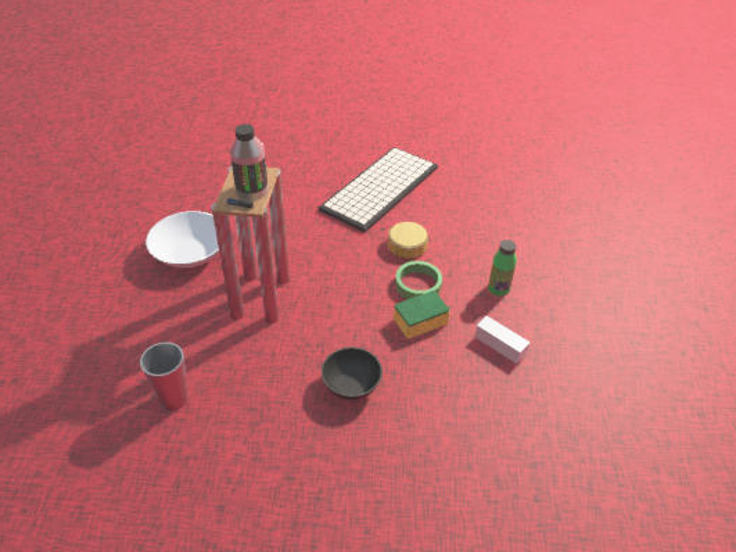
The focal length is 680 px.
lens-to-keyboard at (x=377, y=189) distance: 1.56 meters
distance from camera to point (x=384, y=114): 1.83 meters
proximity winner the can at (x=408, y=240) vs the cup at (x=169, y=383): the cup
depth to the sponge at (x=422, y=314): 1.26 meters
point (x=354, y=369) depth (from camera): 1.21 meters
range to point (x=347, y=271): 1.39 meters
measured depth of point (x=487, y=333): 1.24 meters
